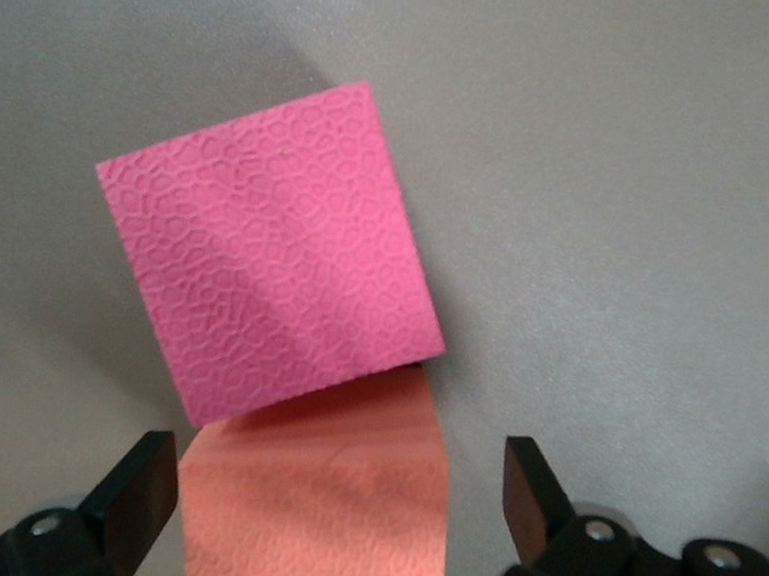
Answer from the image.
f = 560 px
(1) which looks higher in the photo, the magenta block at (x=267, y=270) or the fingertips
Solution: The magenta block at (x=267, y=270) is higher in the photo.
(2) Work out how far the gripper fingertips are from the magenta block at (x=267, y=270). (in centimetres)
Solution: 7.7 cm away.
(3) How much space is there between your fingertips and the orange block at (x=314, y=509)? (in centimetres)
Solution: My estimate: 4.4 cm.
